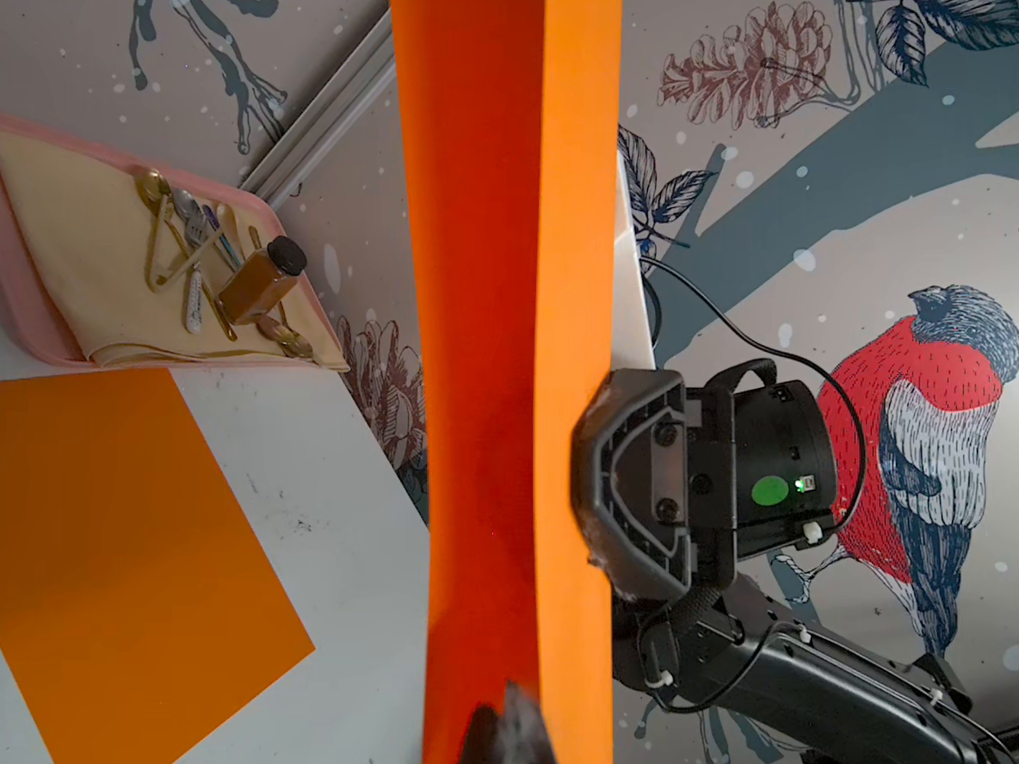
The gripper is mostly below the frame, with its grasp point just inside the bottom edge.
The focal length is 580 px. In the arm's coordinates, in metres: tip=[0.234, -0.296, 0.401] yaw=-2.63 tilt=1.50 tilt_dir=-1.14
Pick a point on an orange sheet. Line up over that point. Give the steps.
Orange sheet: at (144, 622)
Spot straight below the gripper: below the picture
Error right in the picture: about 0.030 m
Error up in the picture: about 0.226 m
Picture right, in the arm's axes = (cos(yaw), sin(yaw)) = (cos(-2.63), sin(-2.63)) = (-0.872, -0.490)
Picture up, in the arm's axes = (-sin(yaw), cos(yaw)) = (0.490, -0.872)
Move = error right * picture right + error up * picture up = 0.030 * (-0.872, -0.490) + 0.226 * (0.490, -0.872) = (0.085, -0.212) m
Target = tip + move = (0.234, -0.296) + (0.085, -0.212) = (0.319, -0.508) m
Distance to move = sqrt(0.085^2 + (-0.212)^2) = 0.228 m
Lined up already (within 0.02 m)? 0.228 >= 0.02, so no
